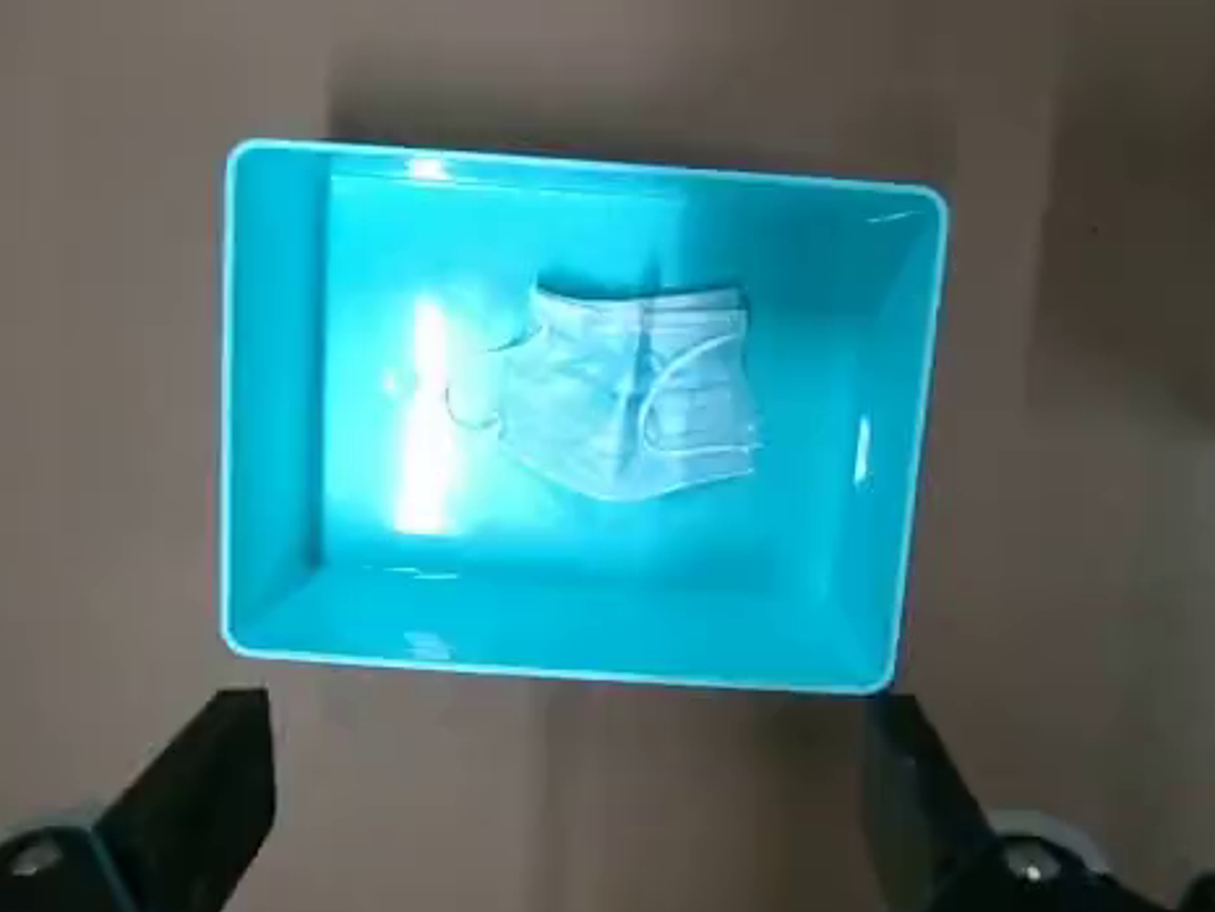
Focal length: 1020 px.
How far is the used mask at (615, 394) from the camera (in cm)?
56.0
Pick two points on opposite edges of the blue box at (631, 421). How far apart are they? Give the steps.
Physical size ≈ 32.4 cm
Endpoints: (223, 396), (921, 440)
Size in the image = √((921 − 223)² + (440 − 396)²) = 699 px
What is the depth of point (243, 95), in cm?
53.4
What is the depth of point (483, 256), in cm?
54.9
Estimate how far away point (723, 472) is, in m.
0.56
